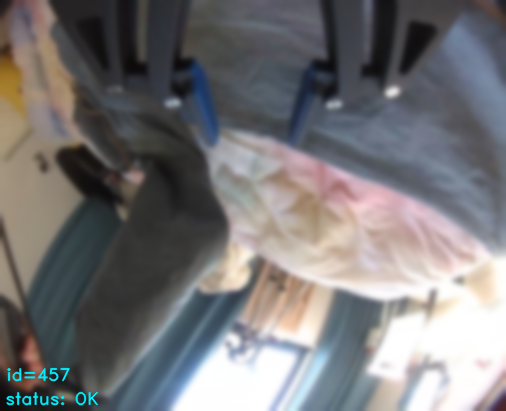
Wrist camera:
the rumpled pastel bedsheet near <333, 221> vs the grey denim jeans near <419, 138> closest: grey denim jeans
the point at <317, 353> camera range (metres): 1.149
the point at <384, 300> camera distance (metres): 0.414
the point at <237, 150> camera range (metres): 0.281
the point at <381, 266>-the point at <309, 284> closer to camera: point at <381, 266>
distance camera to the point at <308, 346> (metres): 1.208
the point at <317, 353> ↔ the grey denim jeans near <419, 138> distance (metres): 1.585
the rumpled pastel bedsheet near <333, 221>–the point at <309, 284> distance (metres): 1.246
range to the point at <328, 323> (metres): 1.281
